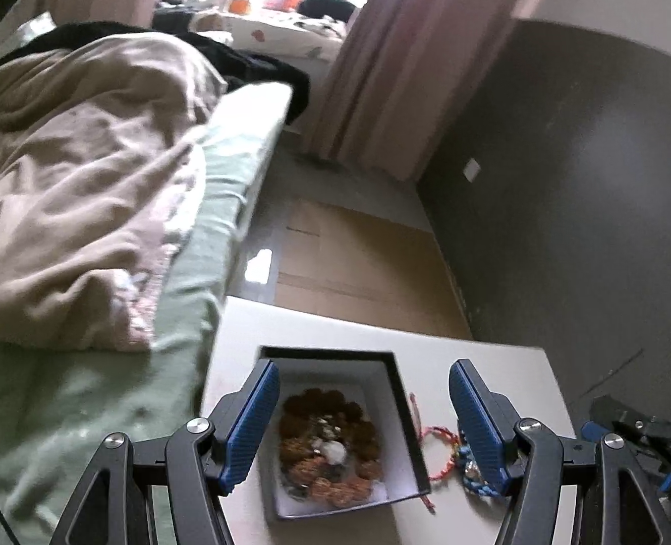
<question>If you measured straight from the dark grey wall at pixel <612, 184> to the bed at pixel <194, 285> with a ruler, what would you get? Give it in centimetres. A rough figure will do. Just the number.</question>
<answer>94</answer>
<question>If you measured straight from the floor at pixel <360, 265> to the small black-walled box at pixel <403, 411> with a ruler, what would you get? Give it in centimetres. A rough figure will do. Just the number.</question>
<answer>91</answer>
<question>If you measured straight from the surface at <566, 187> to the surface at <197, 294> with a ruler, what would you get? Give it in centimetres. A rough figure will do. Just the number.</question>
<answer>97</answer>
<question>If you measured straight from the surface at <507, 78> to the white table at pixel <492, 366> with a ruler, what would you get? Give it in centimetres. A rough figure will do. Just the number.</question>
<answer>132</answer>
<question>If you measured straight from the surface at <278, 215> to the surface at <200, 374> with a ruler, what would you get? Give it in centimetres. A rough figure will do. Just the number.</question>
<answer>95</answer>
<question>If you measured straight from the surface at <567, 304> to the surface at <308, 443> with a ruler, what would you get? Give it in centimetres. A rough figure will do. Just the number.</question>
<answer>79</answer>
